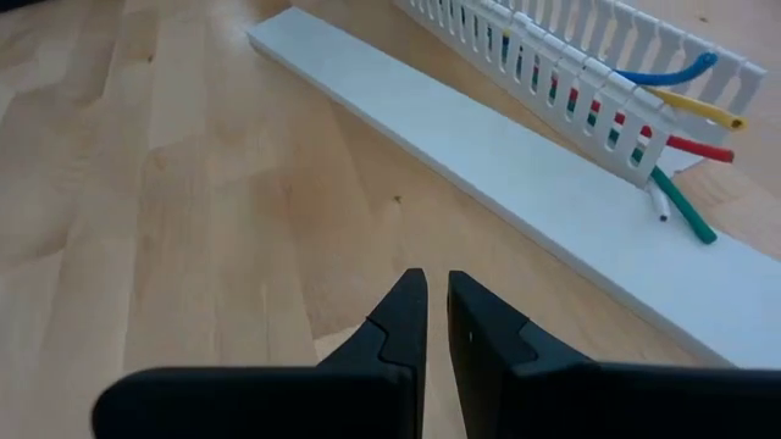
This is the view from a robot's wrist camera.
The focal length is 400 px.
Which side of the gripper, right or left, faces toward the white strip near x=703, y=288 in the camera image? -> Right.
Shifting the white strip near x=703, y=288 which way, left or right in the camera view, would widen the horizontal gap between it and the slotted white plastic channel near x=563, y=44? -> Right.
Working up from the photo's lower edge, would the white strip near x=703, y=288 be met sooner than the slotted white plastic channel near x=563, y=44? -> Yes.
If a gradient fades the image to black at its top edge, which of the white strip near x=703, y=288 or the slotted white plastic channel near x=563, y=44 would be dimmed more? -> The slotted white plastic channel.
